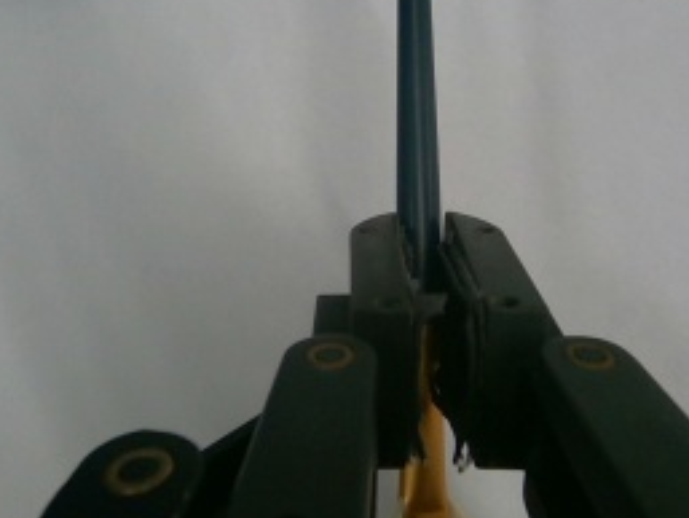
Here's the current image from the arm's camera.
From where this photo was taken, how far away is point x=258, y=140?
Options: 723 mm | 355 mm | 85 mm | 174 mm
174 mm
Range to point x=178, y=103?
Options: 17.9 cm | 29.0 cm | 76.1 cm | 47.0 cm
17.9 cm
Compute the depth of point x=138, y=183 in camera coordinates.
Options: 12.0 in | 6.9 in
6.9 in
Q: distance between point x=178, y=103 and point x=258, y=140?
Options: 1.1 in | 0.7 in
1.1 in
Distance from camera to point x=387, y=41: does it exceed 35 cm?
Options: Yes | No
No
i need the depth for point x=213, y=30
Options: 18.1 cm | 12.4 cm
18.1 cm
